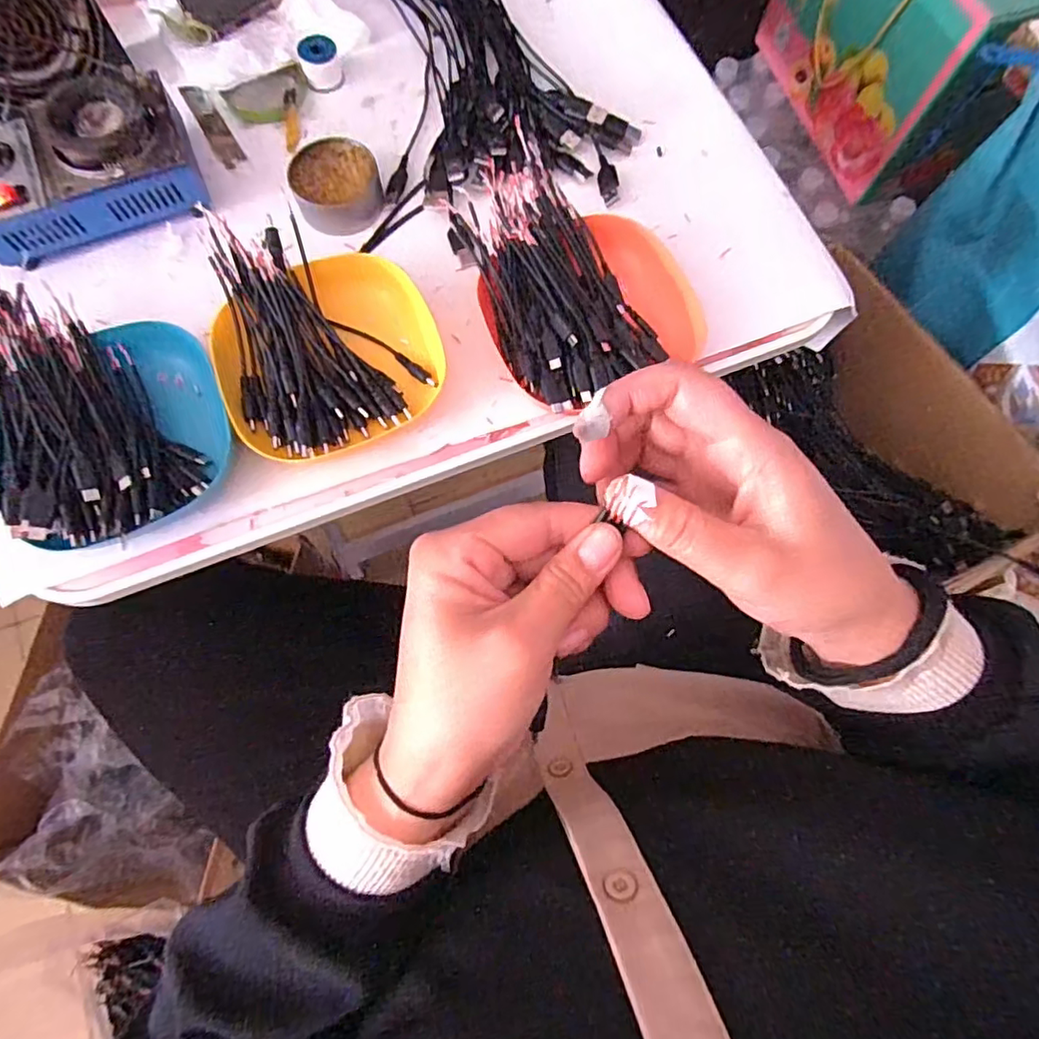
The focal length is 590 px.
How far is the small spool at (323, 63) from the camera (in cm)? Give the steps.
Edges: (312, 34), (329, 92)
Physical size: about 4.8 cm
Size in the image = sqrt((329 - 312)^2 + (92 - 34)^2) = 60 px
Distance = focal length * physical size / size in the image = 590 * 4.8 / 60 = 47.2 cm
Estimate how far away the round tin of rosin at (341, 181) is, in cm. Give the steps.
Edges: (288, 185), (382, 185)
Physical size: about 7.0 cm
Size in the image = 382 - 288 = 94 px
Distance = focal length * physical size / size in the image = 590 * 7.0 / 94 = 43.9 cm
